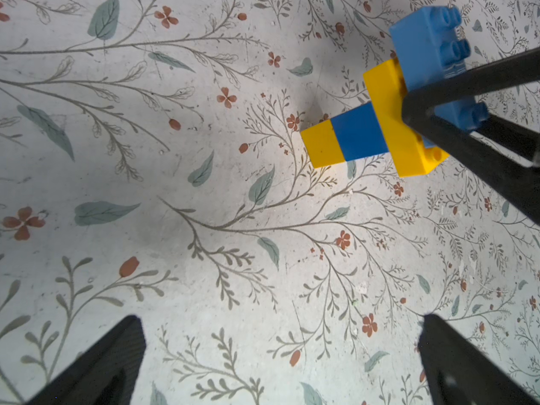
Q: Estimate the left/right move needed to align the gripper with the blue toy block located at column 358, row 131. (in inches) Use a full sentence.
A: Measured left/right from the fingertips, the blue toy block located at column 358, row 131 sits 2.0 in to the right.
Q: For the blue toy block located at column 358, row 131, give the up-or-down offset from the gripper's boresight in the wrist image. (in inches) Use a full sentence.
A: In the gripper's frame, the blue toy block located at column 358, row 131 sits relative to its pointing line, up or down, at 0.9 in up.
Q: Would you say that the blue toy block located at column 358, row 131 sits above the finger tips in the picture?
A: Yes.
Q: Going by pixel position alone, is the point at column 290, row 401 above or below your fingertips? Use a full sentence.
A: In the picture, the point at column 290, row 401 is below the fingertips.
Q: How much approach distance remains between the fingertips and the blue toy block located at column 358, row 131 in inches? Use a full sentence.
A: Ignoring sideways offset, the blue toy block located at column 358, row 131 is ahead of the fingertips along the approach axis by 4.4 in.
